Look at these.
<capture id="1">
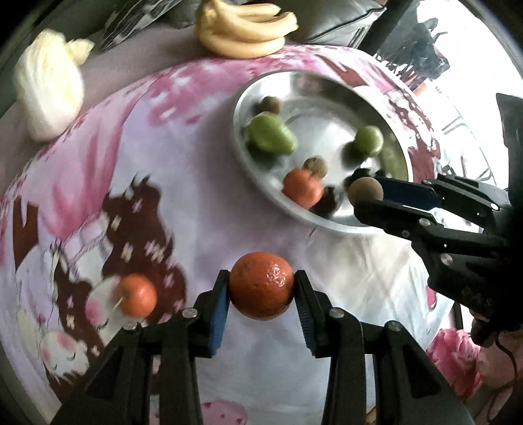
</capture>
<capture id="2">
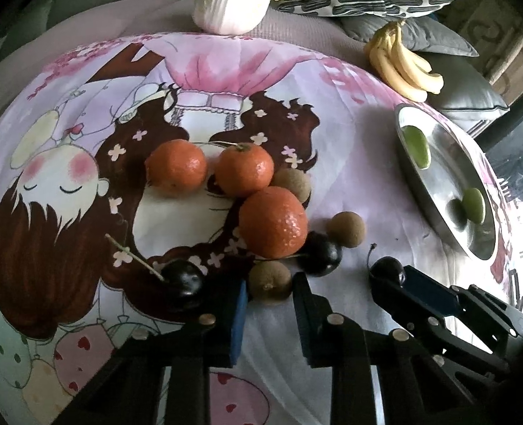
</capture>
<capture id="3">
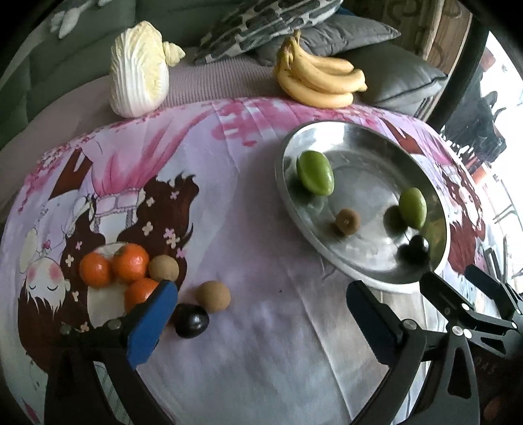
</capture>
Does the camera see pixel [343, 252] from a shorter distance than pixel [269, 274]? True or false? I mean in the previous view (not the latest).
False
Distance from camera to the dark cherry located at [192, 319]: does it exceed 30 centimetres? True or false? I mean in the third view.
False
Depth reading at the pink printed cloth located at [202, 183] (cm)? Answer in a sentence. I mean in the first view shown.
Along the camera's viewing axis, the pink printed cloth located at [202, 183] is 18.0 centimetres out.
